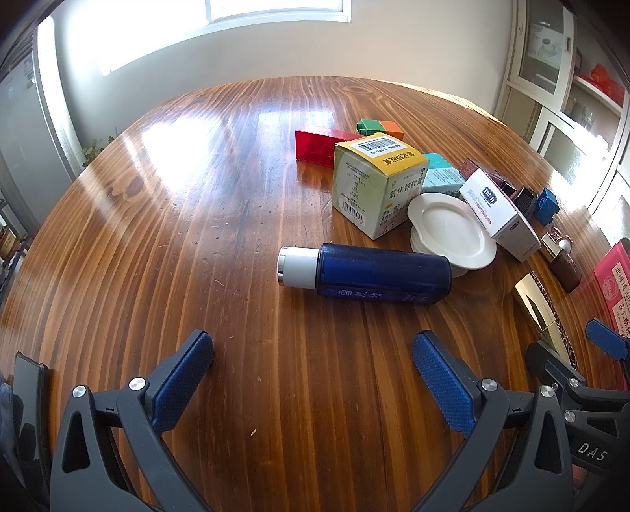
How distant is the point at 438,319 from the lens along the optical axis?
0.392 ft

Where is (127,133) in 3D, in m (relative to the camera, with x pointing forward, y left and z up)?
(0.350, 0.395, 0.278)

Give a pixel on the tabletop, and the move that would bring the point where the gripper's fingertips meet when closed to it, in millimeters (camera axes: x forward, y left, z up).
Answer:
[196, 220], offset (37, 87, 67)

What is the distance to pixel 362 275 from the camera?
10.8cm

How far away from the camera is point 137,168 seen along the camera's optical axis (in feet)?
0.770

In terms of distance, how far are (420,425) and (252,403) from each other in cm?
8.0

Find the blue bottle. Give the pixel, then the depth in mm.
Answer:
(367, 273), 108 mm

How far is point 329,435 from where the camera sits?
8.7 cm

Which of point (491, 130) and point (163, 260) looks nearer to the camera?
point (163, 260)

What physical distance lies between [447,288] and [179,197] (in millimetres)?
214

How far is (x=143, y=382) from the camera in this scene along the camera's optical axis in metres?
0.063

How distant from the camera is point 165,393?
0.064 meters

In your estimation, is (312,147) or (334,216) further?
(312,147)

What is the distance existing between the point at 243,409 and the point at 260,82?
2.188ft

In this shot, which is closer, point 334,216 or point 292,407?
point 292,407

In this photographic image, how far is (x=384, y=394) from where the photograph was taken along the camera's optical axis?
0.098 metres

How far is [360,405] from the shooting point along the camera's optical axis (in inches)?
3.75

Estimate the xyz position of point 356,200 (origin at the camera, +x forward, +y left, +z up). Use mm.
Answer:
(145, -28, 39)

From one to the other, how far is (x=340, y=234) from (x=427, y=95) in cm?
60.4
